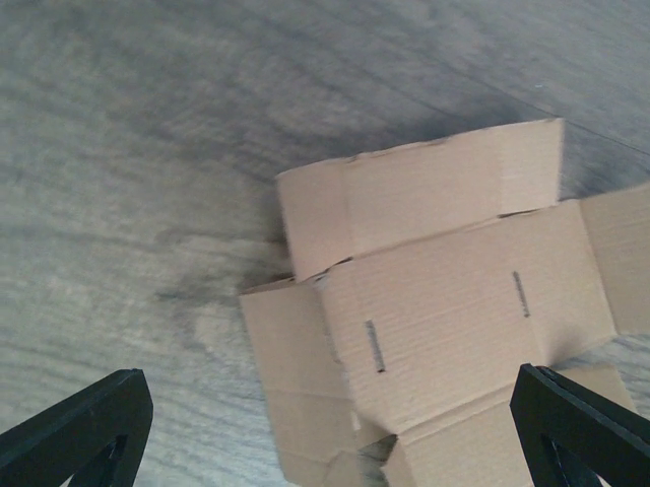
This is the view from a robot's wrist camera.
Input: Assess if the spot at pixel (550, 343) is at a larger distance from the camera than the spot at pixel (194, 159).
Output: yes
